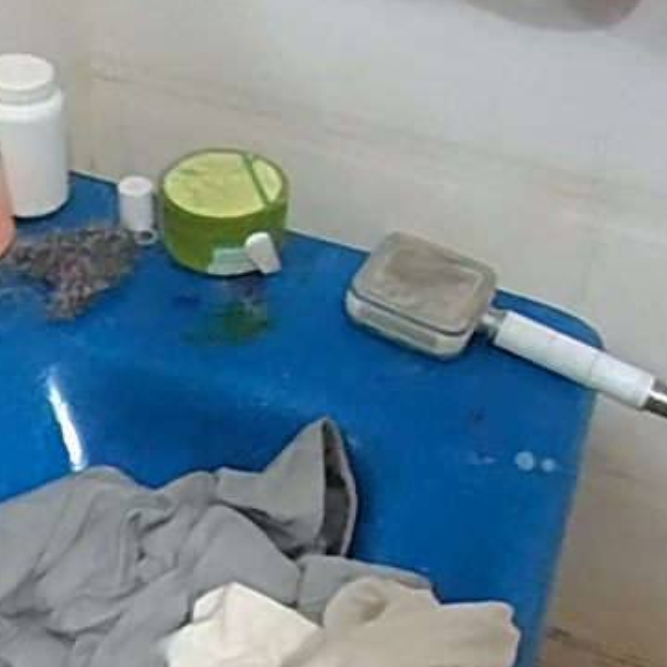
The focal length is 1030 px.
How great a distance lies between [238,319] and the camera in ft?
2.496

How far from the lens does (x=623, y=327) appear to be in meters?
0.904

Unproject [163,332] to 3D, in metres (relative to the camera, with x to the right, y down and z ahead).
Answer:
(-0.124, 0.000, 0.740)

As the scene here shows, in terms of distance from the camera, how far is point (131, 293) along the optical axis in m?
0.751

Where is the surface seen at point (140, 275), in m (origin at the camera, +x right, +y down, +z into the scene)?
(-0.145, -0.043, 0.762)

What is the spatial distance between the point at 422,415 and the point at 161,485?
7.42 inches

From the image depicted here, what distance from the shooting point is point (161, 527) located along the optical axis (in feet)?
2.175

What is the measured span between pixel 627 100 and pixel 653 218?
0.098 m

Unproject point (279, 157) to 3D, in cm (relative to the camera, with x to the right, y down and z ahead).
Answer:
(-5.0, -15.8, 92.4)

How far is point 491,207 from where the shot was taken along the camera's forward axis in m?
0.865

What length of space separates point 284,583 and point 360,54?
42.4cm

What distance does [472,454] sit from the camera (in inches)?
27.15

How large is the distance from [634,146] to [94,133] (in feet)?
1.613

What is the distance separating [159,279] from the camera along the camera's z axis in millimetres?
768

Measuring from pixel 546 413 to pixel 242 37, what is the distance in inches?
15.61

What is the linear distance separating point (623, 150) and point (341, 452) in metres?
0.325

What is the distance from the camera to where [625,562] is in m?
1.016

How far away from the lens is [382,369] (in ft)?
2.424
